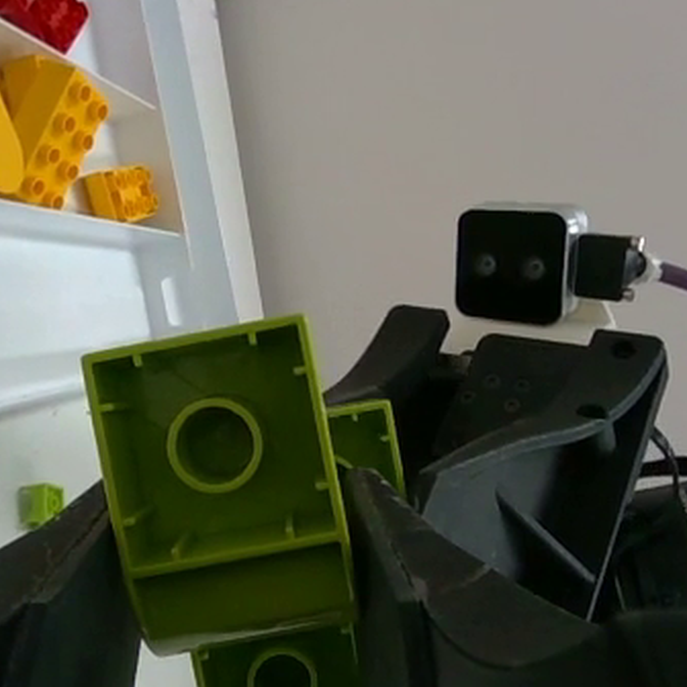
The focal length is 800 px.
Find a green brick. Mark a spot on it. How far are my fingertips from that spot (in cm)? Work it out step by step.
Where the fingertips would meet: pixel (261, 481), depth ≈ 14.9 cm
Green brick: pixel (209, 422), depth ≈ 12.4 cm
Forward = object depth - fingertip depth = 12.4 - 14.9 = -2.5 cm
Right of the fingertips ≈ -0.7 cm
Down from the fingertips ≈ -1.2 cm
Distance = √(forward² + right² + down²) = √((-2.5)² + (-0.7)² + (-1.2)²) = 2.9 cm
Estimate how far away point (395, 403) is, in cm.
24.7
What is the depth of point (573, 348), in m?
0.254
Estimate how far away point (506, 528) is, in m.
0.199
